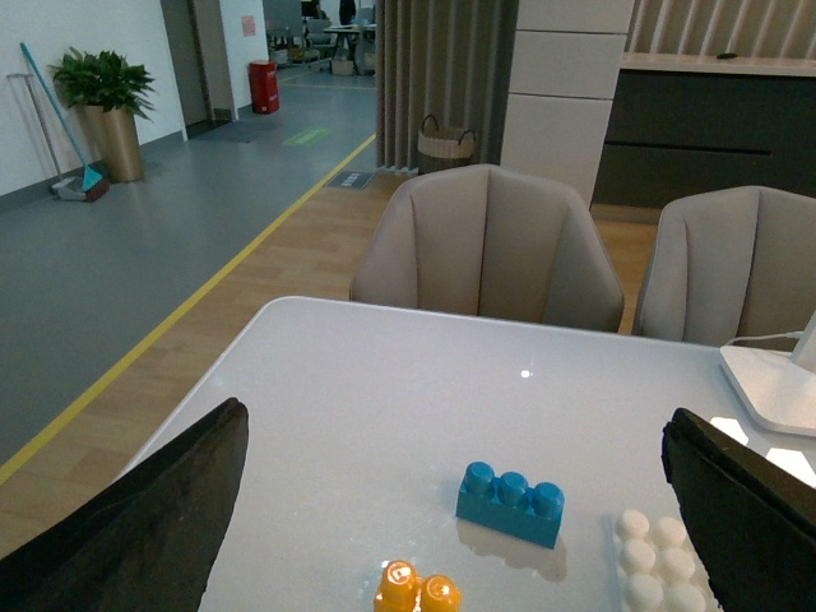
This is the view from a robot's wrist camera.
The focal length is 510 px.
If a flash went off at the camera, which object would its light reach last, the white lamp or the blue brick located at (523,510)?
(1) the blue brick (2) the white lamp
2
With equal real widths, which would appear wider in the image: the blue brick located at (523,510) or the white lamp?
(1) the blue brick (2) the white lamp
1
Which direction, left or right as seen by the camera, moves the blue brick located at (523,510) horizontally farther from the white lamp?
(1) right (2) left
2
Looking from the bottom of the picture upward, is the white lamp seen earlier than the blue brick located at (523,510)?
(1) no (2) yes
1
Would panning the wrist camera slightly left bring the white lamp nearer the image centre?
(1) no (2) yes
1
